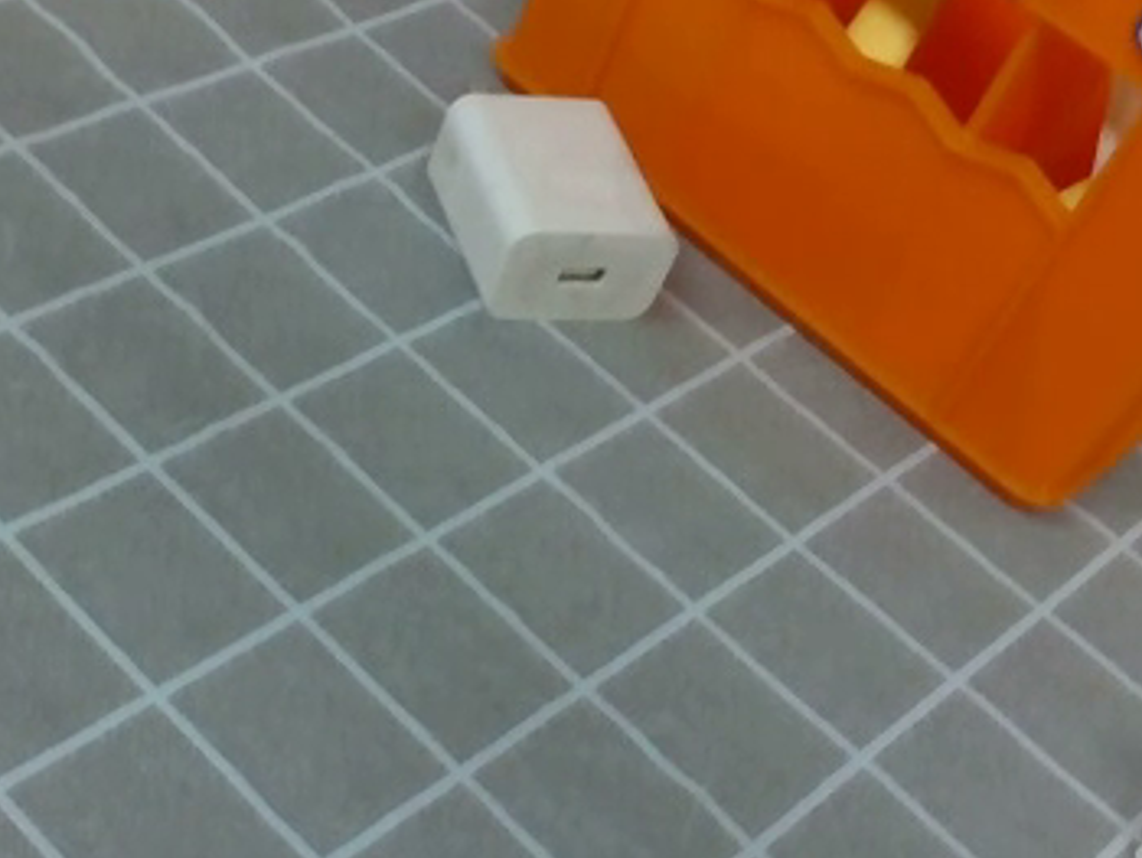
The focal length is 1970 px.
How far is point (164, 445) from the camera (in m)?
0.43
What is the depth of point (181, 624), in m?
0.40
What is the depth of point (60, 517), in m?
0.41
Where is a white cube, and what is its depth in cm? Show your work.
Pixel: (562, 229)
Edges: (503, 95), (601, 319)
Apparent size = sqrt((601 - 503)**2 + (319 - 95)**2) = 244 px
Physical size ~ 6.3 cm
Distance = focal length * physical size / apparent size = 1970 * 6.3 / 244 = 50.9 cm
